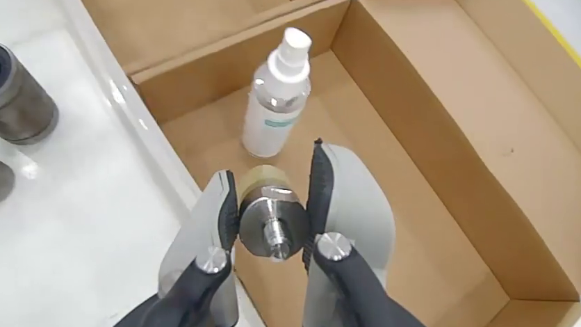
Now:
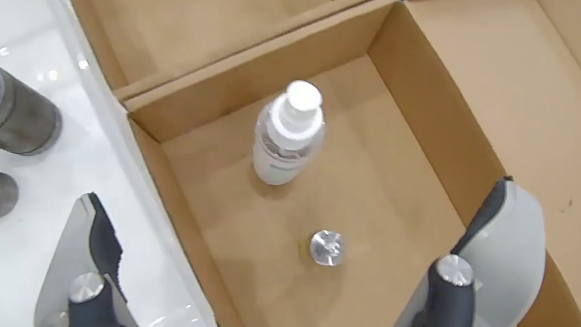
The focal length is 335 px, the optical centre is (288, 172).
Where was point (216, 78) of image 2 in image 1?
[209, 59]
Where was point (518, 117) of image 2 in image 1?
[460, 86]
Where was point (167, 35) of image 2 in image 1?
[155, 37]
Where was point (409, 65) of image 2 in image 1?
[368, 51]
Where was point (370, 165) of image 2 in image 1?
[344, 138]
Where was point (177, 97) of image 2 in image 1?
[176, 75]
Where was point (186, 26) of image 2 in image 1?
[172, 29]
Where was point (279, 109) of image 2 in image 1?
[275, 59]
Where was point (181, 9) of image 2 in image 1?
[167, 16]
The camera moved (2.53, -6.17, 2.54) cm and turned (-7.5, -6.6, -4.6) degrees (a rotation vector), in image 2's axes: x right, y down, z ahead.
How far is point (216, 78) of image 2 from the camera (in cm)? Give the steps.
Match in image 1: (209, 59)
Lens distortion: small
Corrected for the turn = (209, 59) rotated by (7.5, 6.6, 4.6) degrees = (257, 6)
Disparity in y = 6 - 78 = -72 px
Pixels from centre = 6 - 172 = -166 px
Depth = (focal length * move down - pixels from centre * move ahead) / disparity = (335 * (-6.17) - (-166) * 2.54) / (-72) = (-2066.95 - (-421.64)) / (-72) = -1645.31 / (-72) = 22.9 cm
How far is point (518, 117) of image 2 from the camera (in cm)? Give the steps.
Match in image 1: (460, 86)
Lens distortion: too large to triangulate
Estimated depth: about 24.9 cm
